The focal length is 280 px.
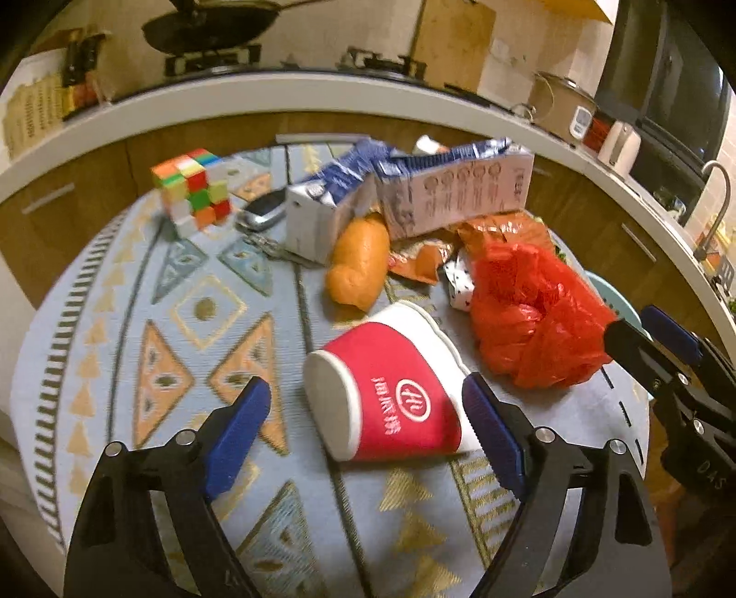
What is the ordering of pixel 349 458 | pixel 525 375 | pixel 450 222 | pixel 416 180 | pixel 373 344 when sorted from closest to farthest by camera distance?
pixel 349 458
pixel 373 344
pixel 525 375
pixel 416 180
pixel 450 222

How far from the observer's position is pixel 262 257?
202 millimetres

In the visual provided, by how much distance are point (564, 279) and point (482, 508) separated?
134 mm

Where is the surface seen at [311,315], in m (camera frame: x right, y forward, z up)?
(-0.035, 0.176, -0.007)

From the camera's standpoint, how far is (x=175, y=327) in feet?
0.496

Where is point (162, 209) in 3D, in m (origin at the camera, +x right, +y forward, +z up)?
(-0.213, 0.225, 0.099)

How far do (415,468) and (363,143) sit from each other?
246mm

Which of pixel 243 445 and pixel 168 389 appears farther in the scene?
pixel 168 389

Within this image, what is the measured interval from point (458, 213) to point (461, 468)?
0.179 metres

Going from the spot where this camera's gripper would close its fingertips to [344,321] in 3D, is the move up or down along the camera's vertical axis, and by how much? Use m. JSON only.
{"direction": "up", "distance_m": 0.024}

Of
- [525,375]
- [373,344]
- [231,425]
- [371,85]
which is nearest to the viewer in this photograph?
[231,425]

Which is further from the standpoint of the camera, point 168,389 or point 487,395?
point 168,389

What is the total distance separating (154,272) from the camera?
0.574 ft

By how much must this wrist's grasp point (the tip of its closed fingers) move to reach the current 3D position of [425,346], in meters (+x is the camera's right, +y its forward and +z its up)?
(0.030, 0.012, 0.014)

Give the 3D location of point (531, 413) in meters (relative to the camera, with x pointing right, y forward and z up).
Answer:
(0.106, 0.152, -0.071)

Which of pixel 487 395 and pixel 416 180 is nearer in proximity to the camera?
pixel 487 395

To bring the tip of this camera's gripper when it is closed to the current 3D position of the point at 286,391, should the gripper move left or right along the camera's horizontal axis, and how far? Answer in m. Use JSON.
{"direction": "left", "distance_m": 0.043}

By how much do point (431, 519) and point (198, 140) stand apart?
1.502 feet

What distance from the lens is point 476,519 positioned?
0.109 metres

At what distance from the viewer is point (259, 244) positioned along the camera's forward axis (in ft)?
0.679

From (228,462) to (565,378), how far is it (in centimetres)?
17.8

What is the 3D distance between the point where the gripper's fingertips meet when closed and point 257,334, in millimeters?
74

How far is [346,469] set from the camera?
12.1cm

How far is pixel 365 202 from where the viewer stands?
202 millimetres

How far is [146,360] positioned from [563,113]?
3.804 ft

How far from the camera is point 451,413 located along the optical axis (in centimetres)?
11.9

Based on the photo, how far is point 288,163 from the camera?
0.305 metres
